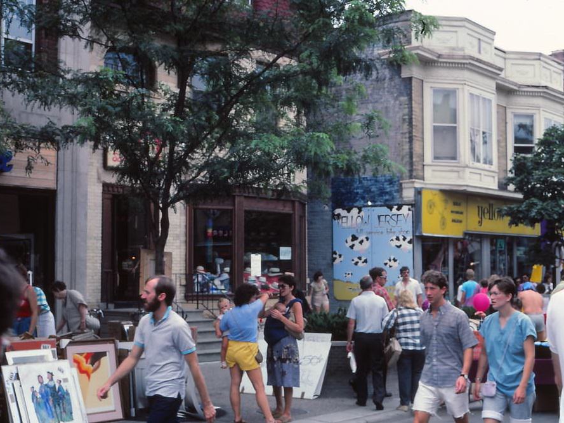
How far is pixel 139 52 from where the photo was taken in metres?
11.9

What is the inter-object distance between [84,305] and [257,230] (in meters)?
9.99

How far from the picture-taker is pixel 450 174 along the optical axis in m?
26.3

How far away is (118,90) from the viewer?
12.5m

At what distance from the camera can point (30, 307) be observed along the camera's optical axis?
1195 cm

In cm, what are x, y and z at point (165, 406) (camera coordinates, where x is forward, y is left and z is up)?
(683, 98, -164)

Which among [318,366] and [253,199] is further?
[253,199]

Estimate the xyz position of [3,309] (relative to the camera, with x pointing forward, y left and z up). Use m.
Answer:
(1.57, 0.54, -0.19)

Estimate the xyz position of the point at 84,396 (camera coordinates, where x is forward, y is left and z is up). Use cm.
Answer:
(1016, 248, -232)

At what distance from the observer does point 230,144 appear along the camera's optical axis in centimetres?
1269

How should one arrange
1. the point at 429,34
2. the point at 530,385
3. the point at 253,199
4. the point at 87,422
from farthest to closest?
the point at 253,199
the point at 429,34
the point at 87,422
the point at 530,385

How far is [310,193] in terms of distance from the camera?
15.5 meters

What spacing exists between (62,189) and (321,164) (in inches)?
290

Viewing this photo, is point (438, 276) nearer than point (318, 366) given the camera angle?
Yes

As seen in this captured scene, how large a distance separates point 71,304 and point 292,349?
4.31m

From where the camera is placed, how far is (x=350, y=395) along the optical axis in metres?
12.7

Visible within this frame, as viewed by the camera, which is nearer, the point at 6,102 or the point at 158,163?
the point at 158,163

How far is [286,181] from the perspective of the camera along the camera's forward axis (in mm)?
12633

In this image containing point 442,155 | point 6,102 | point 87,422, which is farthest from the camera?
point 442,155

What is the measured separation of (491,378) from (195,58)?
706 centimetres

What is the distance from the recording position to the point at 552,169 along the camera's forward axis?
24926 mm

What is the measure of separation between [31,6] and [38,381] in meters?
5.89

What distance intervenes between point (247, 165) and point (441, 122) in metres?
15.7
